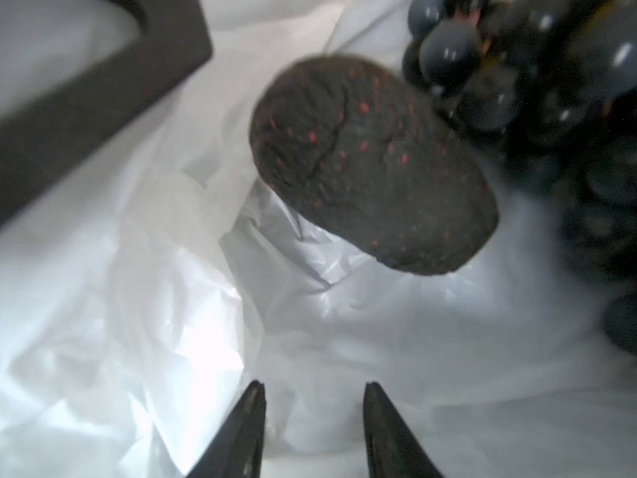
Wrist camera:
> Which way must you shift to be aligned with the dark brown fruit: left or right? Tell me briefly.
right
> Tell me how much farther the gripper must advance to line up with the dark brown fruit. Give it in centimetres. Answer in a sentence.
I'd say 0.8 cm.
